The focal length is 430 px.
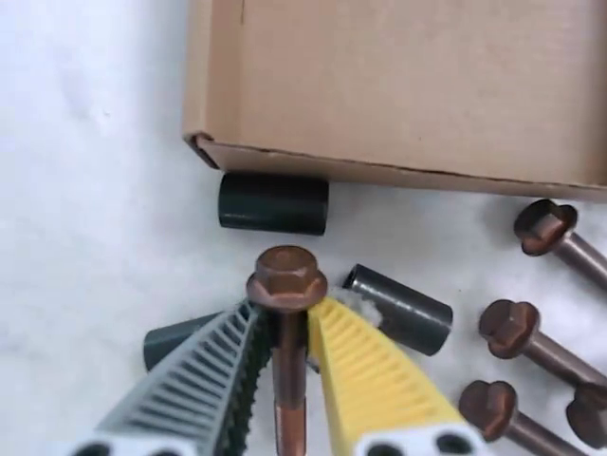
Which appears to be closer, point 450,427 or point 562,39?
point 450,427

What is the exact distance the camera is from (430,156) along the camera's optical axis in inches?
5.98

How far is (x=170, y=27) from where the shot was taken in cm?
15.8

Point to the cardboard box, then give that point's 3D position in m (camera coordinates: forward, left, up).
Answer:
[408, 85], at (0.154, -0.038, 0.051)

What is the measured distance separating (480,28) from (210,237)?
124 mm

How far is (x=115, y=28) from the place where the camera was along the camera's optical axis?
158 mm

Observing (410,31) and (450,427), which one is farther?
(410,31)

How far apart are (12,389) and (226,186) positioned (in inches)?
4.02

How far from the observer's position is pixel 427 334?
0.438ft

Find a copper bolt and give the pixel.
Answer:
[286,279]

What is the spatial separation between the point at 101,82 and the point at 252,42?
5.7cm

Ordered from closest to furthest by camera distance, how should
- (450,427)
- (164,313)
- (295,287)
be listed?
(450,427) → (295,287) → (164,313)

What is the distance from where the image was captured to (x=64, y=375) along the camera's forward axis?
0.148 metres

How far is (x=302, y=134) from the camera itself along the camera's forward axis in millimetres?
153

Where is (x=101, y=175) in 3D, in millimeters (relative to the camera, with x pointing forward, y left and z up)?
(153, 72, 19)

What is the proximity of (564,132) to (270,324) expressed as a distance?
12.4 cm

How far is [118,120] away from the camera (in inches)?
6.11

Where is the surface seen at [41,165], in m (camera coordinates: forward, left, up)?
(0.154, 0.094, 0.023)

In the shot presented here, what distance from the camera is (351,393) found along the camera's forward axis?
0.089 metres
